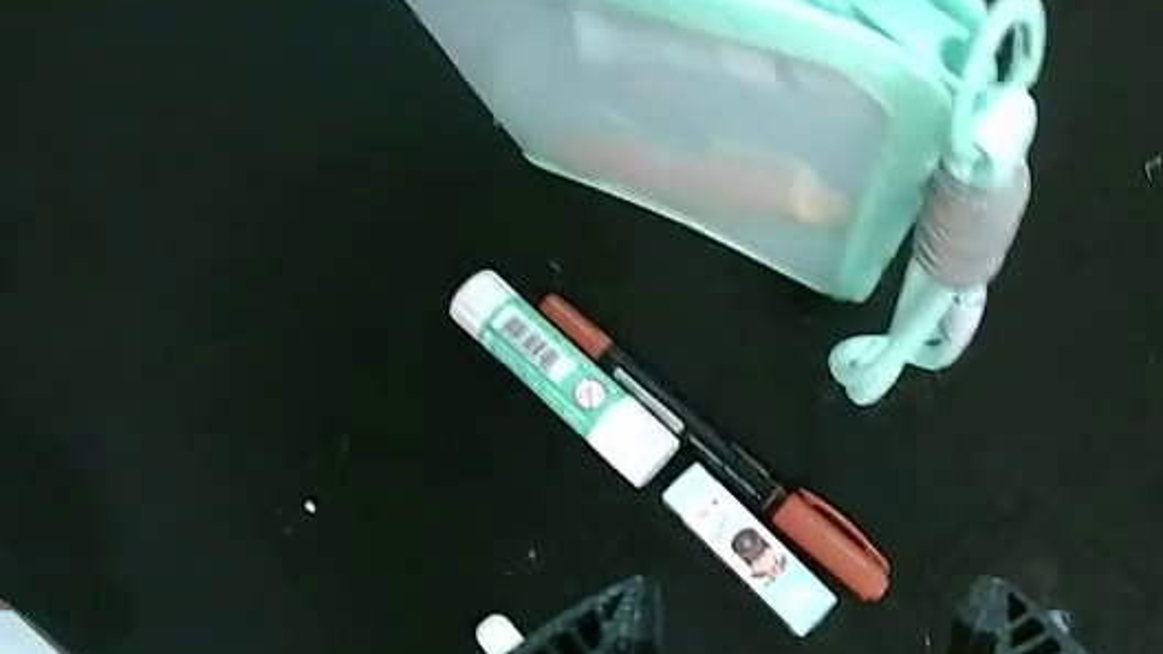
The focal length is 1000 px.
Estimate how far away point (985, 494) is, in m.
0.335
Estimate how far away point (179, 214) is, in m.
0.347
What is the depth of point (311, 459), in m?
0.331
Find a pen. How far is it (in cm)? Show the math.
Pixel: (800, 514)
Edges: (541, 301), (886, 586)
Size in pixels = √((886 − 541)² + (586 − 301)²) = 447 px
Physical size ≈ 14.9 cm
Depth = focal length × physical size / size in pixels = 1000 × 14.9 / 447 = 33.3 cm
